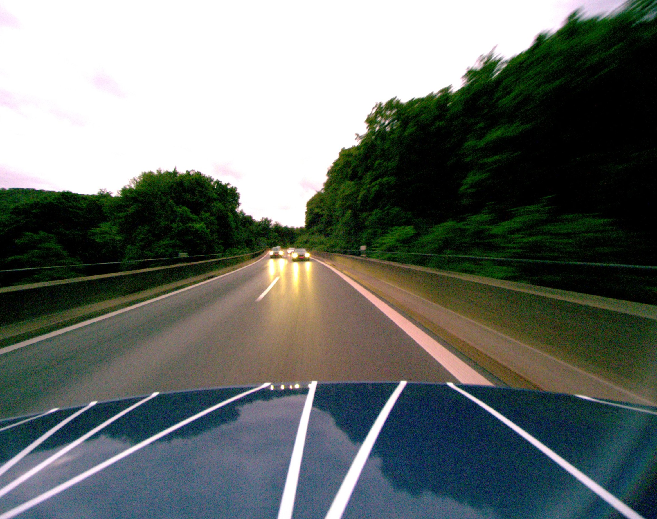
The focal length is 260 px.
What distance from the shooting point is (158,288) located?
10.4 meters

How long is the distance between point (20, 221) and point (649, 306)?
109 meters

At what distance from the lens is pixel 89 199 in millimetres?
74632

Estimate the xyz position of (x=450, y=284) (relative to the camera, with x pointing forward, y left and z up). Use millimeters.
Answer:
(5501, -2434, -488)

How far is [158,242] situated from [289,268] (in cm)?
3997

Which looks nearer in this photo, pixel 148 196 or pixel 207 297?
pixel 207 297

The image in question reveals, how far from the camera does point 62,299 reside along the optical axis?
6.24m

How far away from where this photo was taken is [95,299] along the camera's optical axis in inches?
284

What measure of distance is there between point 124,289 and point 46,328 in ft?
9.79

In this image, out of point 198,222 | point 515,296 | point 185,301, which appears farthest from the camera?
point 198,222

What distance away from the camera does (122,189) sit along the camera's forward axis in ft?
185

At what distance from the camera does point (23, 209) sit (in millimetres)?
64295

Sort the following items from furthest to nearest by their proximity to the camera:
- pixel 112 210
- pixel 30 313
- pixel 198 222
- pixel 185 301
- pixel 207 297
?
pixel 112 210 → pixel 198 222 → pixel 207 297 → pixel 185 301 → pixel 30 313

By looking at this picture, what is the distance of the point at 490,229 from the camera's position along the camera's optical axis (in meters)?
23.0

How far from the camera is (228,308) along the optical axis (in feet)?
25.0

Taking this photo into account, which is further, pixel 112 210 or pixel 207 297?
pixel 112 210

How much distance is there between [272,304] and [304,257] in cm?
2076

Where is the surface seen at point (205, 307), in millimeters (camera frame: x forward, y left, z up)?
(7710, 3680, -1435)

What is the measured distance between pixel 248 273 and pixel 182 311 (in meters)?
10.5

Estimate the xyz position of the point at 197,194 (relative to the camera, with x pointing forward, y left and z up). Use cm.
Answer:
(5711, 2957, 1465)

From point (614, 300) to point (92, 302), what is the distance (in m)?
25.9

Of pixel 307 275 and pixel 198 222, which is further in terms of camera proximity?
pixel 198 222

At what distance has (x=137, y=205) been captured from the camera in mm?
53901
